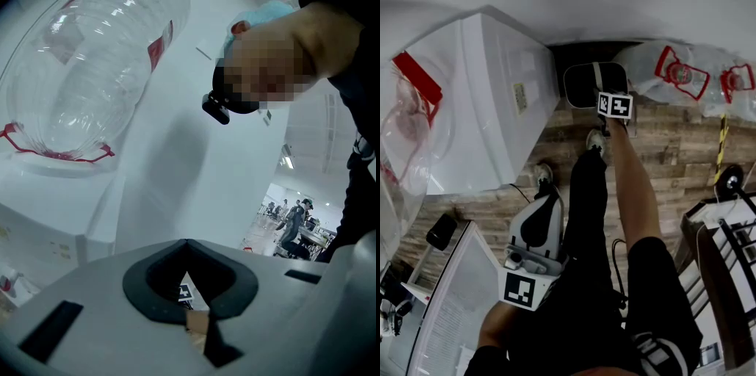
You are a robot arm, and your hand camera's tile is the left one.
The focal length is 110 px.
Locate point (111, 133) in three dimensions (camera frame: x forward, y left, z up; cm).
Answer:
(21.4, 18.1, 13.0)

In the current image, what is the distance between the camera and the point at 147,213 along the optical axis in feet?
1.317

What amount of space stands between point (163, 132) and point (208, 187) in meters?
0.305

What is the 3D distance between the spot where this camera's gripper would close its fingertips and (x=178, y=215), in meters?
0.374

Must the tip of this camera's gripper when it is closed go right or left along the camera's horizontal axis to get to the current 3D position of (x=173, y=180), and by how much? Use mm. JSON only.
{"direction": "left", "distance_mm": 60}

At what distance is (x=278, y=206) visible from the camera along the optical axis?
13.283ft

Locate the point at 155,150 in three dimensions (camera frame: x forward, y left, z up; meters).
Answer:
(0.344, 0.107, 0.122)

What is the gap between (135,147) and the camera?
311 millimetres

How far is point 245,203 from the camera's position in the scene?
2.358ft

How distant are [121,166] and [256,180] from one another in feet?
2.599

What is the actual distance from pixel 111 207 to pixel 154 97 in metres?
0.346

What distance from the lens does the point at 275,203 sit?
4.061 metres

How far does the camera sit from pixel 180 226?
0.503 m

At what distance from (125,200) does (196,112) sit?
411 mm

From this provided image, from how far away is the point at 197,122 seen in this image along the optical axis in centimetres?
37.8

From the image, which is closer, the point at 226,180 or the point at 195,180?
the point at 195,180

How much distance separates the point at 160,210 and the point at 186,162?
0.215 meters

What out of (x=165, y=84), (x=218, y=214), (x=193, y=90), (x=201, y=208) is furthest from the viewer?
(x=218, y=214)

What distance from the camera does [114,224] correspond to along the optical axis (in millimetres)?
116

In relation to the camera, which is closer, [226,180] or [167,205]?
[167,205]

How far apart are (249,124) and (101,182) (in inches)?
26.97

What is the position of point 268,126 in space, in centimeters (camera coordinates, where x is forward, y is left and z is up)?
(60.3, -55.2, 41.8)

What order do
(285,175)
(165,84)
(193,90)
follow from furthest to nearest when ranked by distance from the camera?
(285,175) → (193,90) → (165,84)

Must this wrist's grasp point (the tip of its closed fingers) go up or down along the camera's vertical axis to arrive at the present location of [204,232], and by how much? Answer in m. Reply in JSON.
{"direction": "down", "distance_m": 0.202}

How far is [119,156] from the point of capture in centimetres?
29.8

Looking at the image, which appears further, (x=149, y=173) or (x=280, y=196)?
(x=280, y=196)

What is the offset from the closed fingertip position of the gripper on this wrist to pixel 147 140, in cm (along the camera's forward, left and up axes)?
(21.2, 13.3, 20.2)
